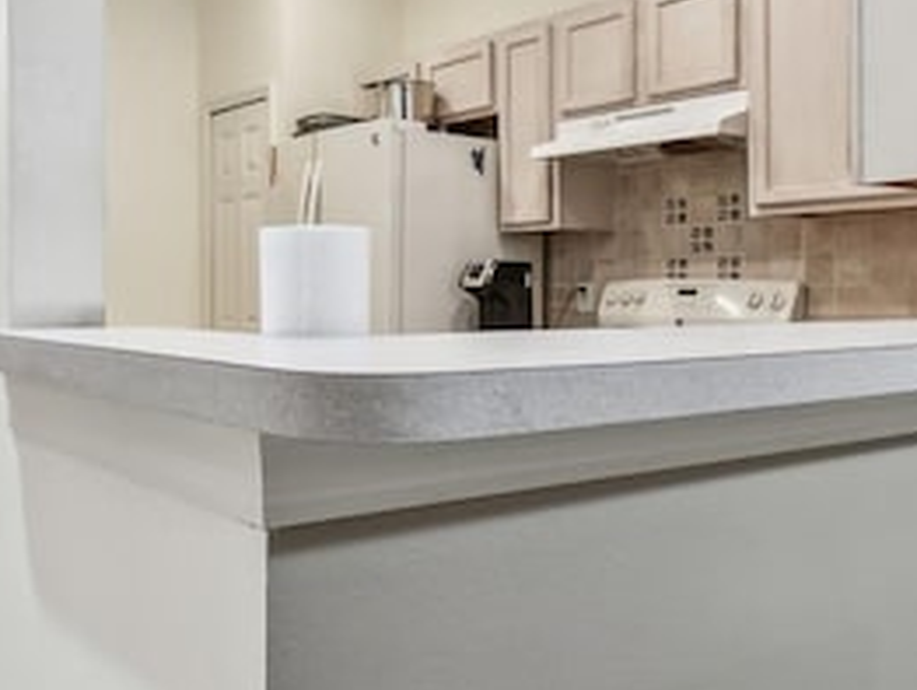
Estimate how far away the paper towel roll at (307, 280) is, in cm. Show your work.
Edges: (258, 280), (371, 280)
Real span ≈ 10.5 cm
Span in pixels = 371 - 258 = 113 px
Focal length ≈ 1060 px
Depth = focal length * real span / span in pixels = 1060 * 10.5 / 113 = 98.5 cm
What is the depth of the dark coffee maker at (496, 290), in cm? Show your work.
Edges: (459, 287), (534, 287)
Real span ≈ 28.6 cm
Span in pixels = 534 - 459 = 75 px
Depth = focal length * real span / span in pixels = 1060 * 28.6 / 75 = 404.2 cm
